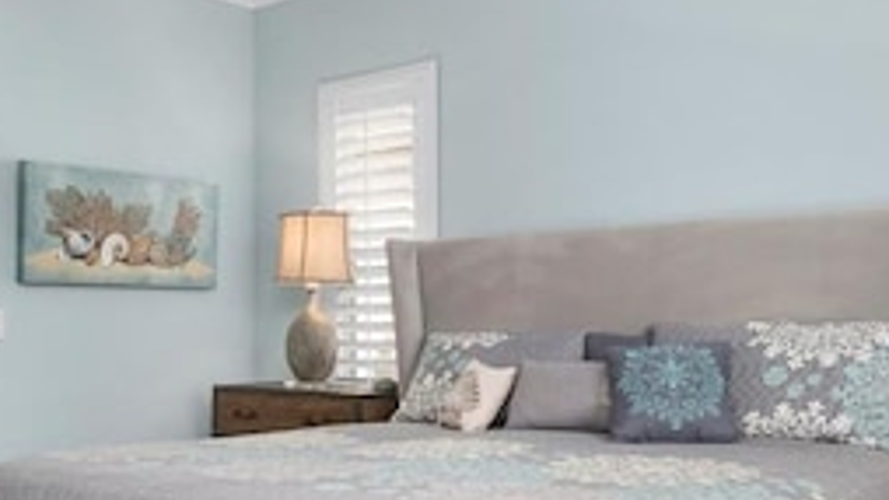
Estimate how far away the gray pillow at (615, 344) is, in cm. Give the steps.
Edges: (583, 342), (651, 342)
Actual size ≈ 23.8 cm
Size in pixels = 651 - 583 = 68 px
Focal length ≈ 1060 px
Depth = focal length · actual size / size in pixels = 1060 · 23.8 / 68 = 371.0 cm
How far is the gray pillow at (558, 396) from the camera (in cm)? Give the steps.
Edges: (508, 401), (611, 401)
Actual size ≈ 34.3 cm
Size in pixels = 611 - 508 = 103 px
Depth = focal length · actual size / size in pixels = 1060 · 34.3 / 103 = 353.0 cm
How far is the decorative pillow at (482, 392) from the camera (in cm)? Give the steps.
Edges: (493, 364), (463, 432)
Actual size ≈ 25.7 cm
Size in pixels = √((493 - 463)² + (432 - 364)²) = 74 px
Depth = focal length · actual size / size in pixels = 1060 · 25.7 / 74 = 368.1 cm
